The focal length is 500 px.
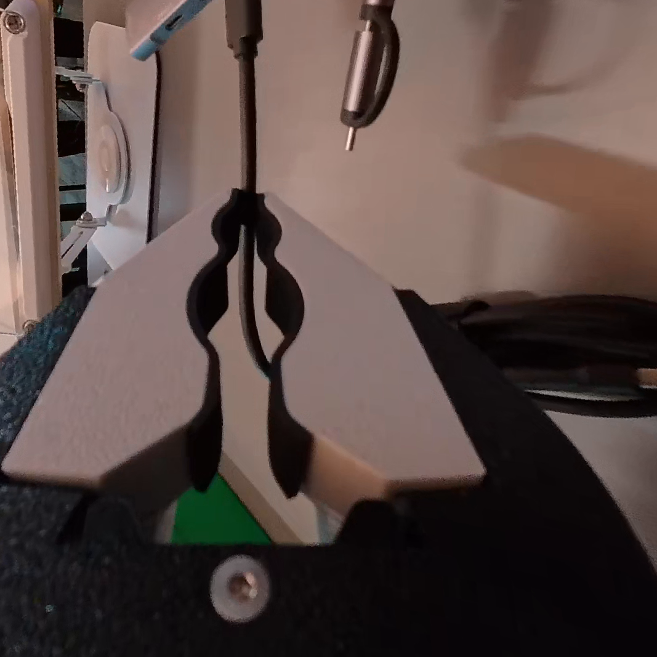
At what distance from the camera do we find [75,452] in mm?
66

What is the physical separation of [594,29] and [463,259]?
3.07 inches

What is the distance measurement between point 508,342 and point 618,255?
0.123 ft

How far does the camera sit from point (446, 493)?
7.1 cm

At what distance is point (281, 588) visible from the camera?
55mm

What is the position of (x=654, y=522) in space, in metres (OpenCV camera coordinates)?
(0.086, 0.050, 0.165)

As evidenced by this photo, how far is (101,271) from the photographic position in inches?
20.10

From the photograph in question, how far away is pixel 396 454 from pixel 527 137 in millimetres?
126

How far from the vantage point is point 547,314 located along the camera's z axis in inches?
5.81

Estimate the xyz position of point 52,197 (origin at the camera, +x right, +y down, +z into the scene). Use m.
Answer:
(-0.181, -0.085, 0.289)

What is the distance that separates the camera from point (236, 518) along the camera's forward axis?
0.34m

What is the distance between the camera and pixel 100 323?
84 millimetres

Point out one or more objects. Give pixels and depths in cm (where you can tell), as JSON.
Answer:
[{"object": "black USB-C plug", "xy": [244, 2], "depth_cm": 12.2}, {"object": "thin black cable", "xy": [249, 117]}]

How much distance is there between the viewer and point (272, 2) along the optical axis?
225 millimetres
